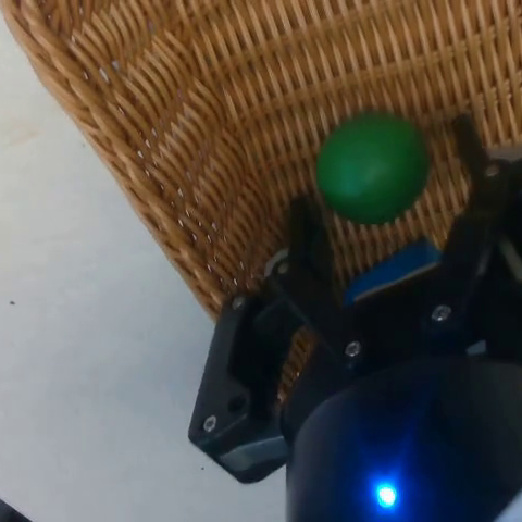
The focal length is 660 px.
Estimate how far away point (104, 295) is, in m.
0.375
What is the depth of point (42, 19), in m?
0.203
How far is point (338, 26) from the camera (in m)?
0.256
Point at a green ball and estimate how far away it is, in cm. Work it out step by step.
Position in the image: (373, 166)
Endpoints: (315, 168), (430, 168)
Size in the image = 430 − 315 = 115 px
Real size ≈ 4.4 cm
Depth = focal length × real size ÷ size in the image = 660 × 4.4 ÷ 115 = 25.3 cm
